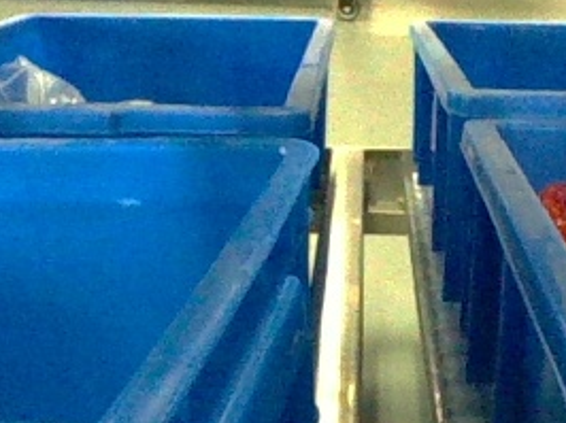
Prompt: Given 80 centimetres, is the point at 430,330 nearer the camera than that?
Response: yep

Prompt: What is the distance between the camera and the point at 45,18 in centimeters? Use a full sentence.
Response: The distance from the camera to the point at 45,18 is 99.0 centimetres.

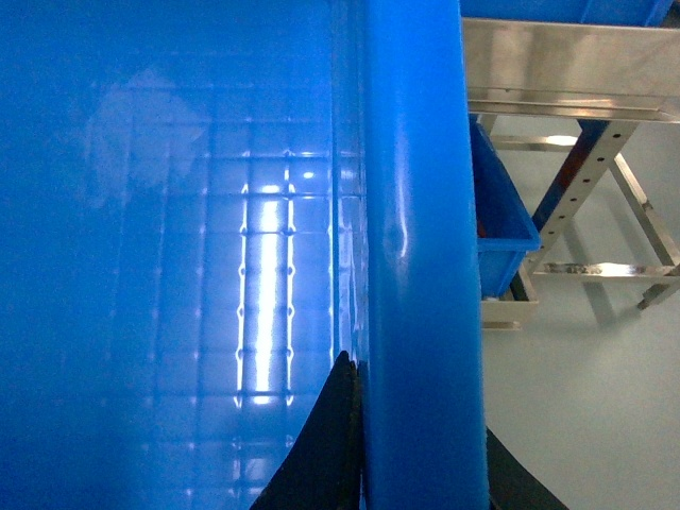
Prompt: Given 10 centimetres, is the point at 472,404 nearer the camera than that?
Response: yep

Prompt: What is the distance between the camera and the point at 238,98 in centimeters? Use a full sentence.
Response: The distance from the camera to the point at 238,98 is 24.4 centimetres.

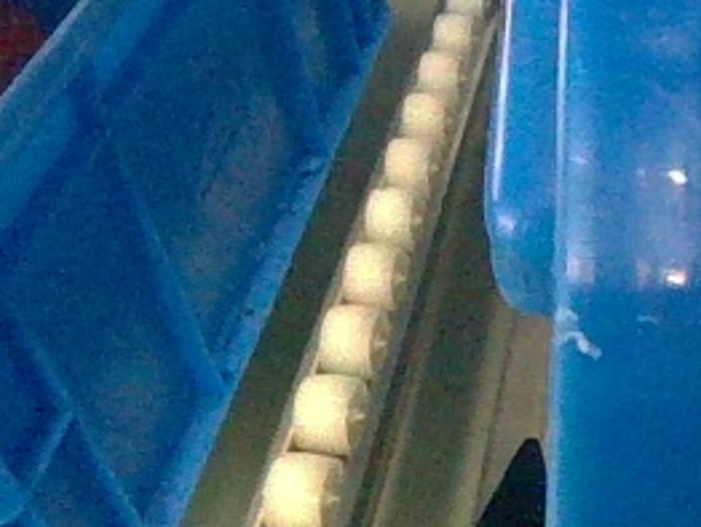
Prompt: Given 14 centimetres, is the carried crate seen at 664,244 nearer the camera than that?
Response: yep

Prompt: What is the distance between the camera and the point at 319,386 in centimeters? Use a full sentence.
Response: The distance from the camera to the point at 319,386 is 42.7 centimetres.

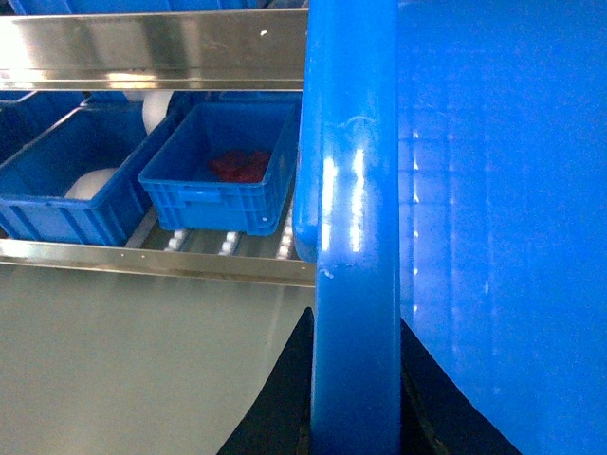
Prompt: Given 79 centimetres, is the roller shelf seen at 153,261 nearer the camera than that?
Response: nope

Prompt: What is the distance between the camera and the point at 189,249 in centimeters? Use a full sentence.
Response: The distance from the camera to the point at 189,249 is 100.1 centimetres.

